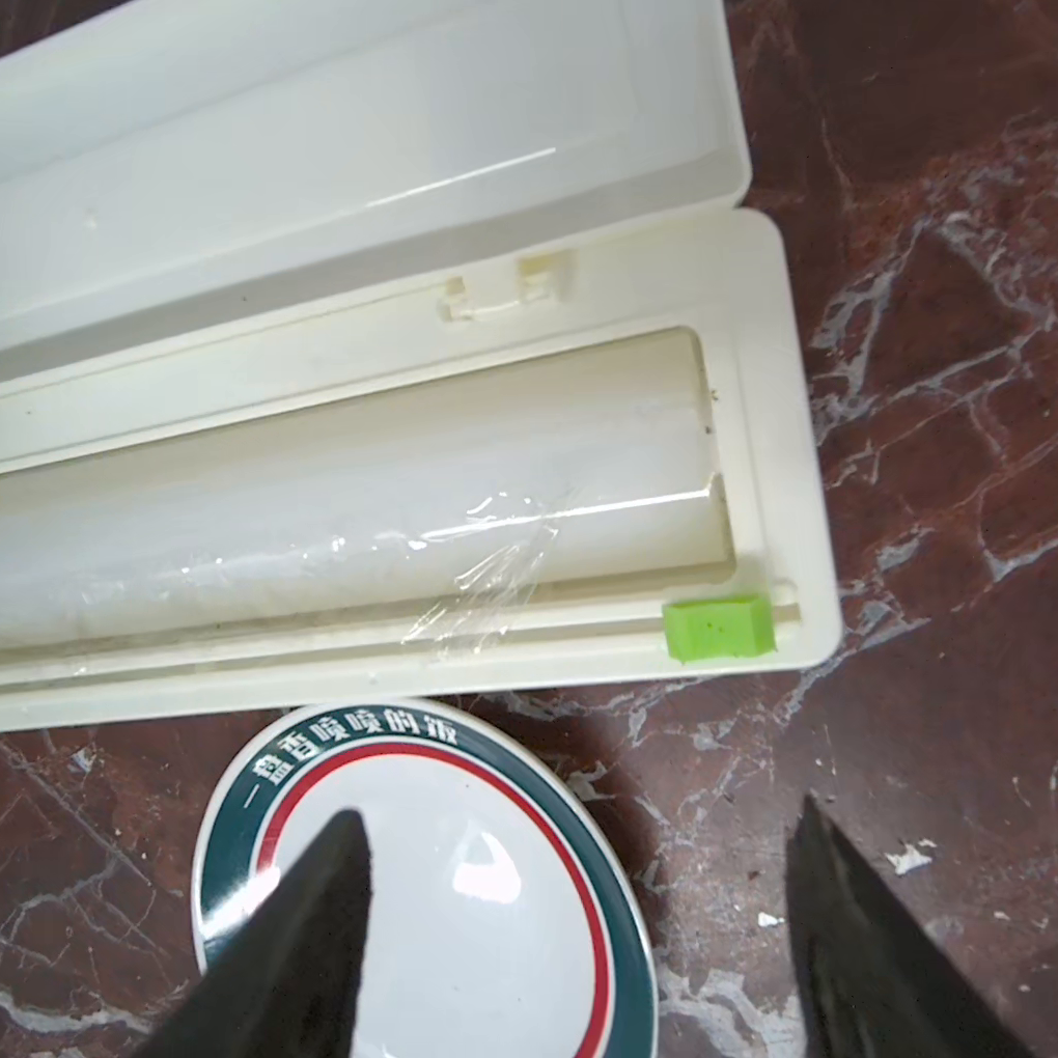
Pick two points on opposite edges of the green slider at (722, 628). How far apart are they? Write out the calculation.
Actual span ≈ 2.2 cm
Edges: (665, 634), (774, 624)
Span in the image = sqrt((774 - 665)^2 + (634 - 624)^2) = 109 px
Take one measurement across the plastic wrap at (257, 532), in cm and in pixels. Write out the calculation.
Actual span ≈ 5.3 cm
Edges: (234, 425), (278, 628)
Span in the image = sqrt((278 - 234)^2 + (628 - 425)^2) = 208 px
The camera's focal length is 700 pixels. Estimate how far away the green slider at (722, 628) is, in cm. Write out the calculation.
Distance = focal length * actual span / span in the image = 700 * 2.2 / 109 = 14.1 cm
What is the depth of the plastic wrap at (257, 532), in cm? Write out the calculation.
Distance = focal length * actual span / span in the image = 700 * 5.3 / 208 = 17.8 cm
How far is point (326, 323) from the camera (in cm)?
16.9
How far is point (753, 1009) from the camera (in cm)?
23.9
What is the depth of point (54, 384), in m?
0.19
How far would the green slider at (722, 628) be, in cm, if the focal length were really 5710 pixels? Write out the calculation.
Distance = focal length * actual span / span in the image = 5710 * 2.2 / 109 = 115.2 cm
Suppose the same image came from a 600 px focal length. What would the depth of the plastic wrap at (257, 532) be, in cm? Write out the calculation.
Distance = focal length * actual span / span in the image = 600 * 5.3 / 208 = 15.3 cm
